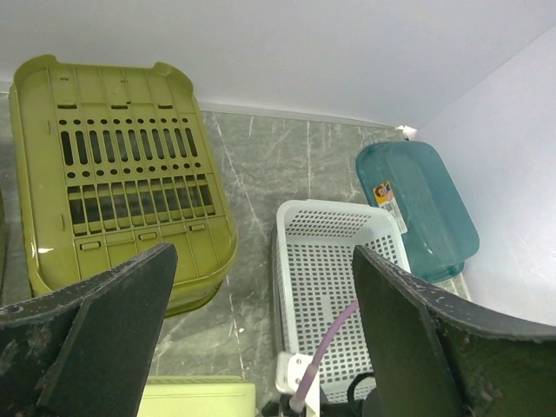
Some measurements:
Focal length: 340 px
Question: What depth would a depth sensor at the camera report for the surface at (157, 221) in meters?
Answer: 0.431

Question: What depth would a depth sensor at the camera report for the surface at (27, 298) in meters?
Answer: 0.466

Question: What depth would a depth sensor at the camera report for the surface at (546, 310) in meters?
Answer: 0.737

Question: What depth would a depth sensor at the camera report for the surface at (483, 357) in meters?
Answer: 0.062

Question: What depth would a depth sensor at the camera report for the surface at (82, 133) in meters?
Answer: 0.435

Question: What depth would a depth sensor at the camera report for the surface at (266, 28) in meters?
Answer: 0.589

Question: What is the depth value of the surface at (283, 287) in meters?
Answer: 0.527

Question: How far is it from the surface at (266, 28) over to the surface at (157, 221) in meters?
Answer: 0.391

